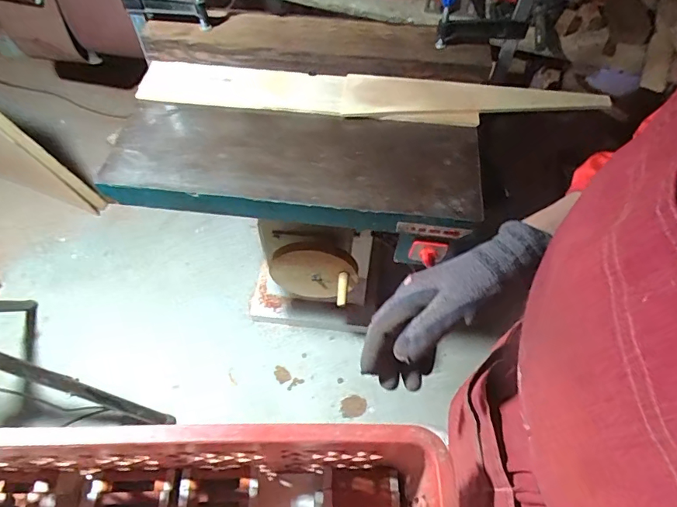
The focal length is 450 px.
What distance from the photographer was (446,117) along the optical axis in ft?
2.747

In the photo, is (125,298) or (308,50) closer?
(308,50)

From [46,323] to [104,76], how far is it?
976mm

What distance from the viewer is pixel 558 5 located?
117.2 cm

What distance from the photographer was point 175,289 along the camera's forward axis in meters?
1.545

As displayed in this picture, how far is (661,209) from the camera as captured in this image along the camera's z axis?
0.182 m

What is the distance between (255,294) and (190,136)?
0.734 metres

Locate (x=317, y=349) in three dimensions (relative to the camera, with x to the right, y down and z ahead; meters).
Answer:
(-0.066, 0.296, 1.400)

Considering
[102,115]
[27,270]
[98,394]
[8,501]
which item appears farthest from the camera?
[102,115]

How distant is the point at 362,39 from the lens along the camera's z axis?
86.4 centimetres

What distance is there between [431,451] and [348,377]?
0.992 metres

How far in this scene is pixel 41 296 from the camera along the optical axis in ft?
4.758

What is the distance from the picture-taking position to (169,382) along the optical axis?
134.1 centimetres

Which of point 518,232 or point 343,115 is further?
point 343,115

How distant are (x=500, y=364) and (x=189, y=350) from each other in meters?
1.161

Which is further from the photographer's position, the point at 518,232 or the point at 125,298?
the point at 125,298

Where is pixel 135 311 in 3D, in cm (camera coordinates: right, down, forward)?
(-66.8, 19.0, 149.2)

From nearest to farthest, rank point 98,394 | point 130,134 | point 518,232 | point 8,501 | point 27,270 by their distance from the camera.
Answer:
point 518,232 → point 8,501 → point 130,134 → point 98,394 → point 27,270

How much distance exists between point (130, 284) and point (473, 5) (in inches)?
53.81

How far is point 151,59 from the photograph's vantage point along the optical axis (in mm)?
891

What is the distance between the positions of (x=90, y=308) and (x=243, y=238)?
54.3cm

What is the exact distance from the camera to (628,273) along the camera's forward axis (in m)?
0.194

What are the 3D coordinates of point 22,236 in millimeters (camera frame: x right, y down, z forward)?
(-1091, -60, 1564)
